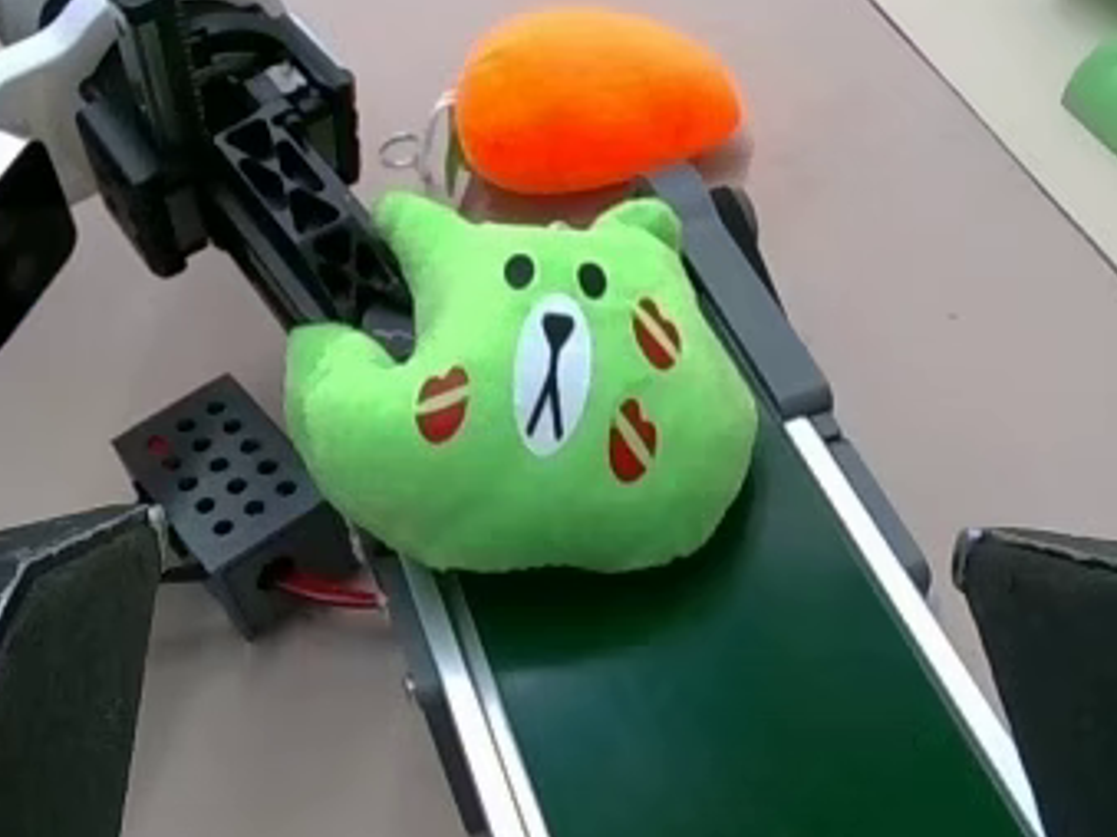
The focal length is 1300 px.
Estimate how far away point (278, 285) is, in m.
0.288
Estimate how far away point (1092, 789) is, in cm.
8.4
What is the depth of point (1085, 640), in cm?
8.4
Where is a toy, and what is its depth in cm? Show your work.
Pixel: (568, 413)
Opposite edges: (287, 379), (745, 391)
Span in the image = sqrt((745 - 287)^2 + (391 - 379)^2) = 458 px
Actual span: about 9.6 cm
Depth = focal length * actual span / span in the image = 1300 * 9.6 / 458 = 27.2 cm
